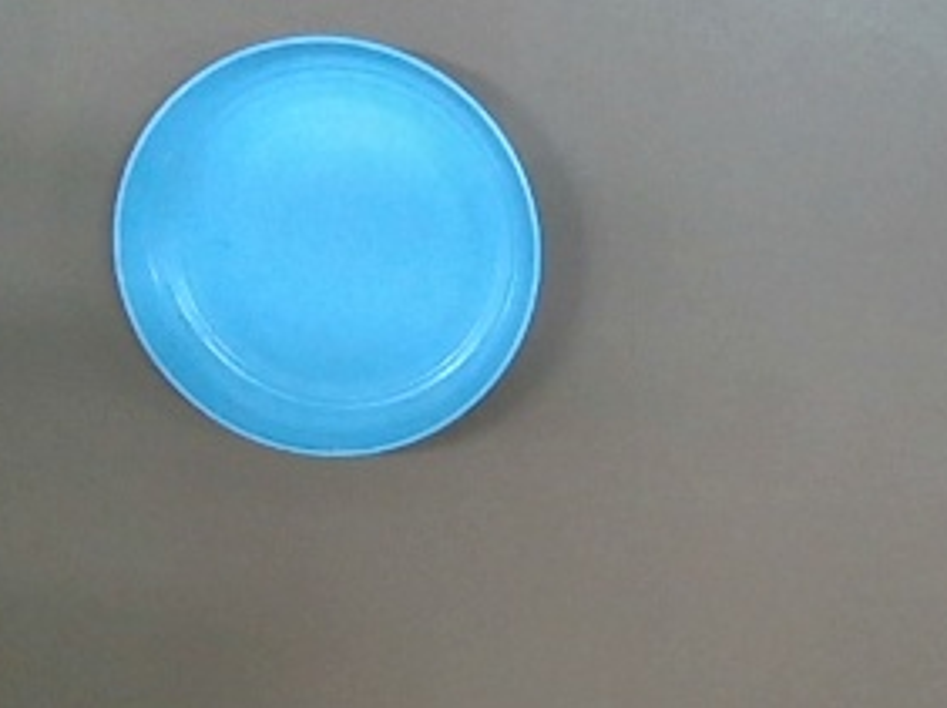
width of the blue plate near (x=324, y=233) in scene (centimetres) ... 19.6
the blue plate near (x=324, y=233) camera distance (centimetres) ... 61.3
